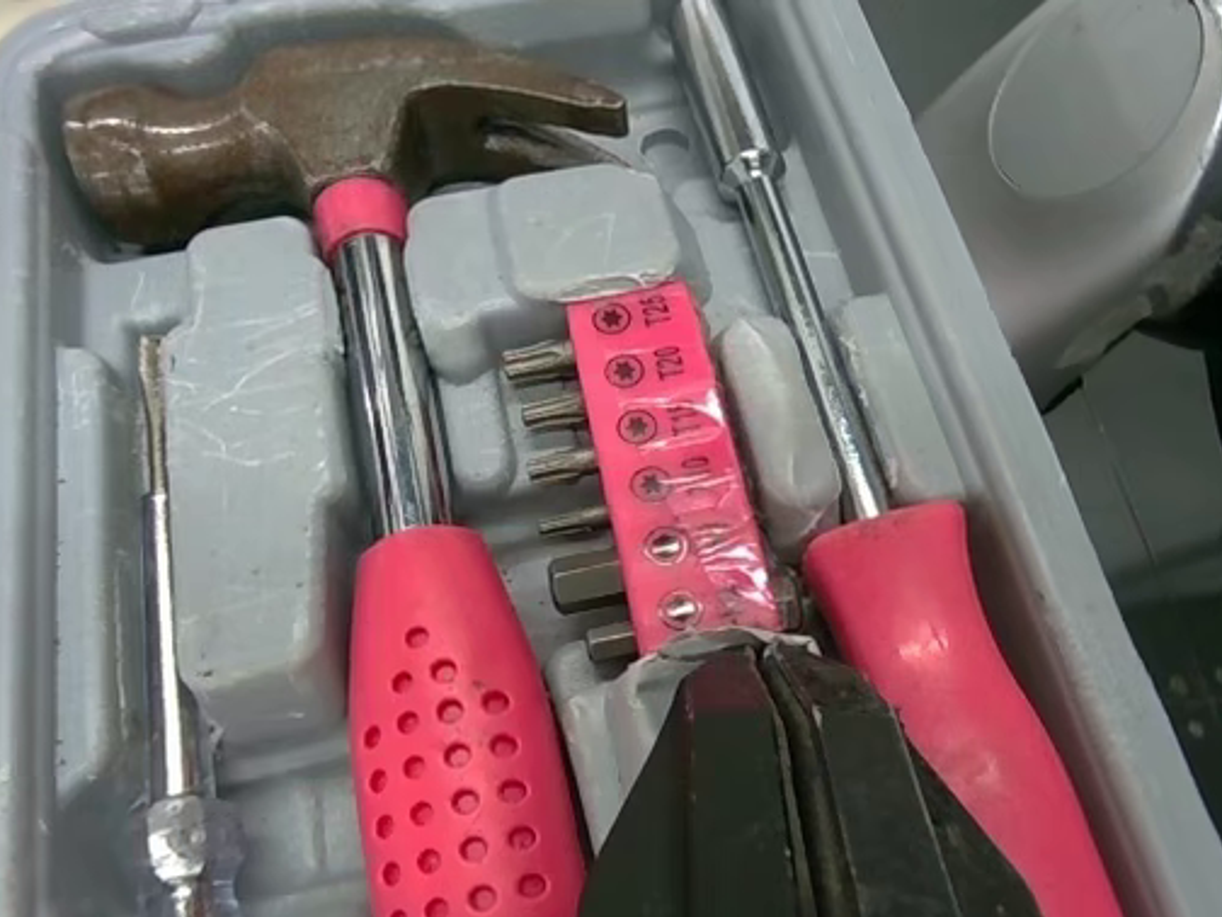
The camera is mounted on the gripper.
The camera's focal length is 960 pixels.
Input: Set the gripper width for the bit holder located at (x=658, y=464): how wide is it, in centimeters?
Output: Measured across, the bit holder located at (x=658, y=464) comes to 1.6 centimeters.
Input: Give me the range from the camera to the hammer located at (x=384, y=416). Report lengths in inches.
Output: Along the camera's viewing axis, the hammer located at (x=384, y=416) is 4.5 inches out.
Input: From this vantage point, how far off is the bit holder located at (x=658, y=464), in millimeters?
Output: Measured from the camera, the bit holder located at (x=658, y=464) is 109 millimeters away.
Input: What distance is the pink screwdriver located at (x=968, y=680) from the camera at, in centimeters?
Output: The pink screwdriver located at (x=968, y=680) has a depth from the camera of 9.7 centimeters.
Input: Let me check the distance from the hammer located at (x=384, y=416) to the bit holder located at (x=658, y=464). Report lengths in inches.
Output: The distance of the hammer located at (x=384, y=416) from the bit holder located at (x=658, y=464) is about 1.3 inches.
